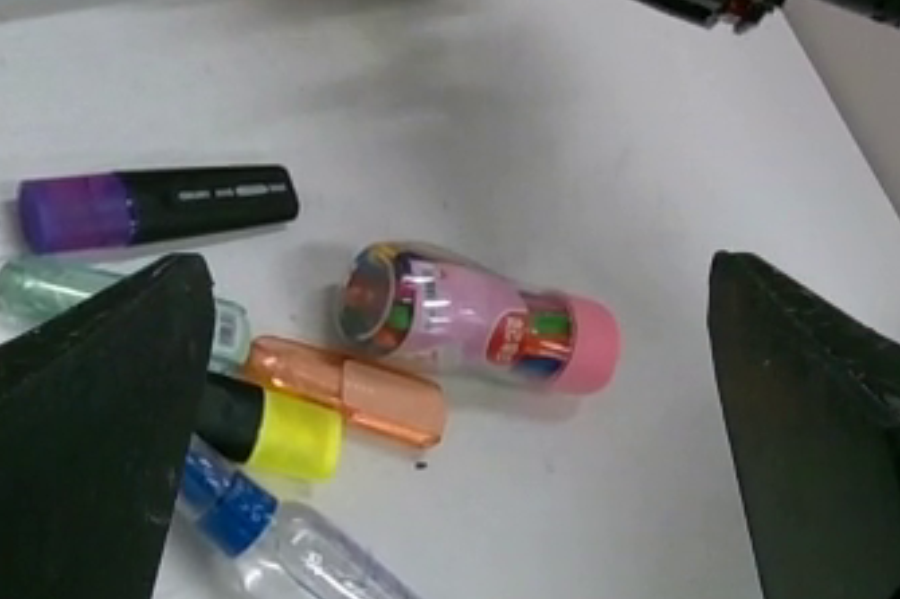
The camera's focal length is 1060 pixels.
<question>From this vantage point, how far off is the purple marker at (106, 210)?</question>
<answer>35 cm</answer>
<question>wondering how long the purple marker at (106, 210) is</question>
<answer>10 cm</answer>
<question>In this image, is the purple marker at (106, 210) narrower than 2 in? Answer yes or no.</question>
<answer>Yes</answer>
